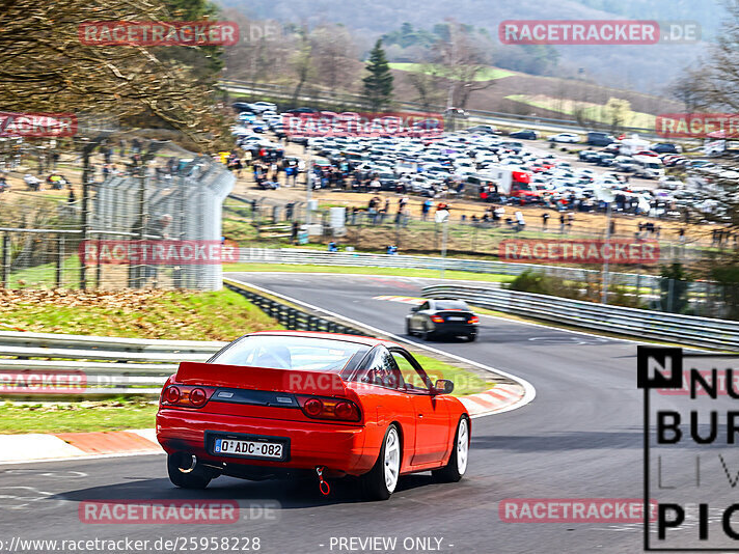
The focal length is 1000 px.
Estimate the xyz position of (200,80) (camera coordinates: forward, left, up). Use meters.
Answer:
(39.55, 6.63, 7.74)

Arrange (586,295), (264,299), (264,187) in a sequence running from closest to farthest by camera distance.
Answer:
(264,299)
(586,295)
(264,187)

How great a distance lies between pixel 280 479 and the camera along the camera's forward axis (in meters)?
7.95

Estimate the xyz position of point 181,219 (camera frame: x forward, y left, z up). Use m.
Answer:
(19.92, 3.73, 1.14)

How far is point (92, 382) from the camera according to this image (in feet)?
42.1

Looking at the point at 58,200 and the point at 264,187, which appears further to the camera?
the point at 264,187

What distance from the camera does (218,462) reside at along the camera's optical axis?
700 centimetres

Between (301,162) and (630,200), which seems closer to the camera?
(630,200)

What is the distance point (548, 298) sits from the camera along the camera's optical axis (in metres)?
37.5

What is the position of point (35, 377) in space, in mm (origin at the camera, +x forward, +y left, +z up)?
(12170, 4028, -1209)

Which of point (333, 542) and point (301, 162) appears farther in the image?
point (301, 162)

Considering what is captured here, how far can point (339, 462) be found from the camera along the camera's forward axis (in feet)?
22.6

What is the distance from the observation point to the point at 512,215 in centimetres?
6679

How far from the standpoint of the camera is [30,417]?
11252 mm

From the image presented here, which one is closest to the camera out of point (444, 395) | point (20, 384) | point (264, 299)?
point (444, 395)

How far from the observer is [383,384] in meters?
7.75

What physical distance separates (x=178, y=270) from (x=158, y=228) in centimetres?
98

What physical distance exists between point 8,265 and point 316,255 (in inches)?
1655

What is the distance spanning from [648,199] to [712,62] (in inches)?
1415

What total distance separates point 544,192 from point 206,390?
67.3 metres

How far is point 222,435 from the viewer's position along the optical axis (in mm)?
6959

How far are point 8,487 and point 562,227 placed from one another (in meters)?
56.9

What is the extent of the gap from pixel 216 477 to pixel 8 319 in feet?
26.9
